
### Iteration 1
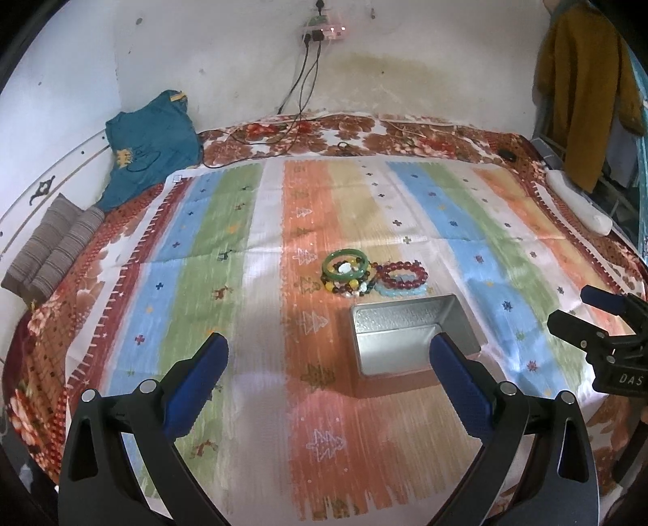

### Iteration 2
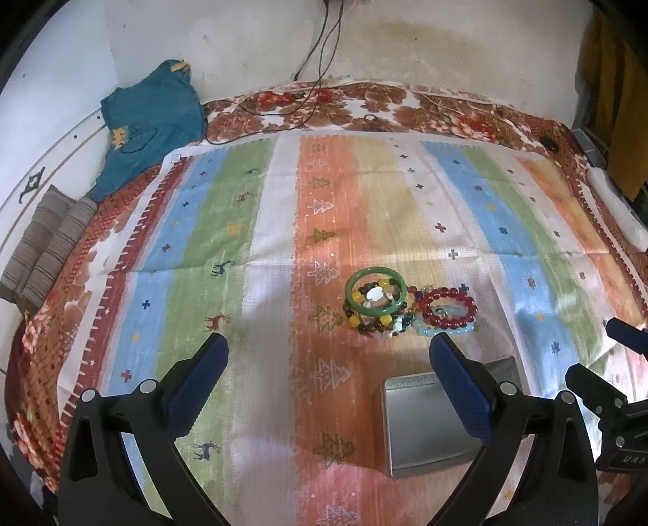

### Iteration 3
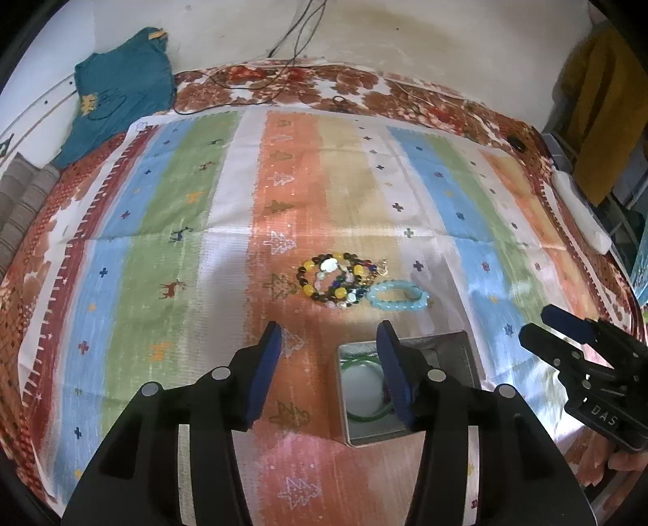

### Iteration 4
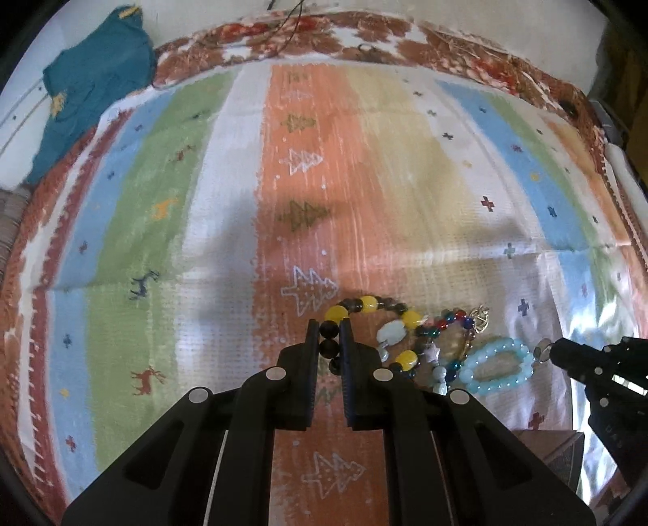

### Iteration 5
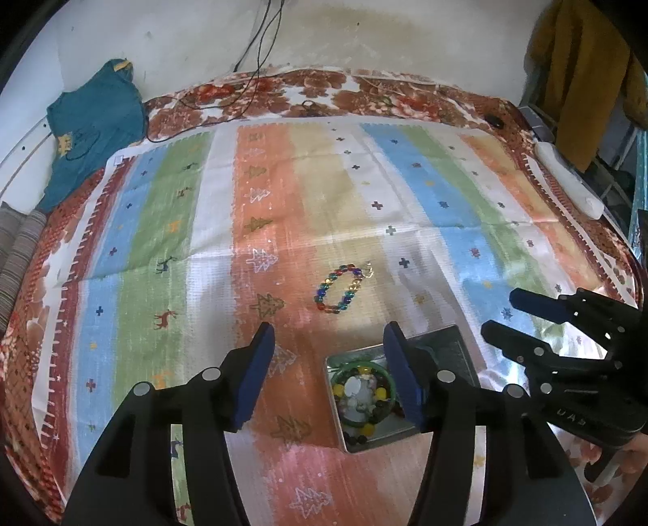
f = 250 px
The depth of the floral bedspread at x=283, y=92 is 0.64 m.
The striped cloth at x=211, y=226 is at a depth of 0.35 m.
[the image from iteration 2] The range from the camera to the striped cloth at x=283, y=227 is 0.38 m.
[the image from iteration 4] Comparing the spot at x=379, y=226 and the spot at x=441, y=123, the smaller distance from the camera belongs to the spot at x=379, y=226.
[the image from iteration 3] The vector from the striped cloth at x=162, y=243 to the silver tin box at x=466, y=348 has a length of 0.40 m.
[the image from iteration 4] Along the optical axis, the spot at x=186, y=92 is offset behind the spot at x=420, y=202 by 0.09 m.
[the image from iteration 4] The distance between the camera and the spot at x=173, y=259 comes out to 0.18 m.
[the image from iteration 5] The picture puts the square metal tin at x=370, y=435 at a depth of 0.21 m.
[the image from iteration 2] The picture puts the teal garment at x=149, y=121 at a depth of 0.56 m.
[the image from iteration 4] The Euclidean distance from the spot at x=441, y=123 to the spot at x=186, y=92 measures 0.42 m.
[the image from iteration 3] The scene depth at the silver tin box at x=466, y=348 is 0.22 m.
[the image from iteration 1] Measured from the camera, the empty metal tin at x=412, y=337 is 0.31 m away.
